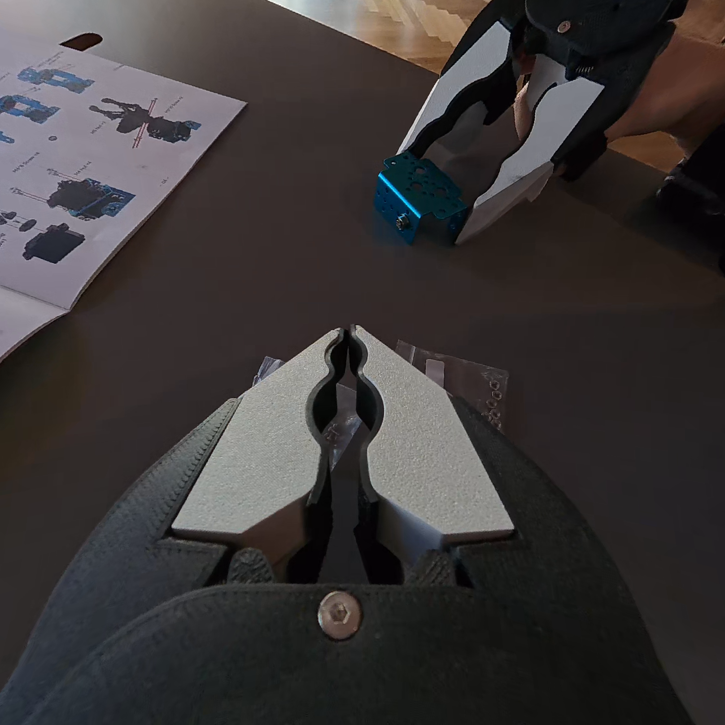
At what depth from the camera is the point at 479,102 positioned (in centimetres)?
24.1

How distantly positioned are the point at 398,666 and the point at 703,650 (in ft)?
0.630

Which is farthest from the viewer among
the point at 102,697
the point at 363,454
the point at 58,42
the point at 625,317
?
the point at 58,42

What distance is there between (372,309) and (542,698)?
0.181 meters

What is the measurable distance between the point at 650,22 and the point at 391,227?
0.155 m

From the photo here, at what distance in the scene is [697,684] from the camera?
14.8 cm

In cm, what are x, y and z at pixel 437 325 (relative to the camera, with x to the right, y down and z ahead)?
(4.3, -2.2, 21.0)

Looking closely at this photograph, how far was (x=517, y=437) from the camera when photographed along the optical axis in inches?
7.30

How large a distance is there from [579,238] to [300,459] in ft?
0.875

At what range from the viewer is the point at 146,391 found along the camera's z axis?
171mm

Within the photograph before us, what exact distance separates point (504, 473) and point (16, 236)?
0.273 m

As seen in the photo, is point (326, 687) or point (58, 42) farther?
point (58, 42)

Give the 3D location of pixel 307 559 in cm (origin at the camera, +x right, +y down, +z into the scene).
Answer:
(-2.3, 8.2, 14.9)

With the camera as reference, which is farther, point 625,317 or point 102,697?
point 625,317

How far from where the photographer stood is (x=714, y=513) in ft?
0.593

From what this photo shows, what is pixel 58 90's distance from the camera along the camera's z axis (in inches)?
10.25

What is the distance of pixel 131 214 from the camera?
0.711 ft

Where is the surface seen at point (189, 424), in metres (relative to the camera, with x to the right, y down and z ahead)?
(-0.082, 0.029, 0.167)

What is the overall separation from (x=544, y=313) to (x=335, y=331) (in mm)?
155

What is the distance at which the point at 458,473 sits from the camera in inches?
2.98

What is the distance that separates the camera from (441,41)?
2558mm

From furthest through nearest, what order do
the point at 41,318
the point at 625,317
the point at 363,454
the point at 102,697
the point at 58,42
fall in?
the point at 58,42 > the point at 625,317 > the point at 41,318 > the point at 363,454 > the point at 102,697
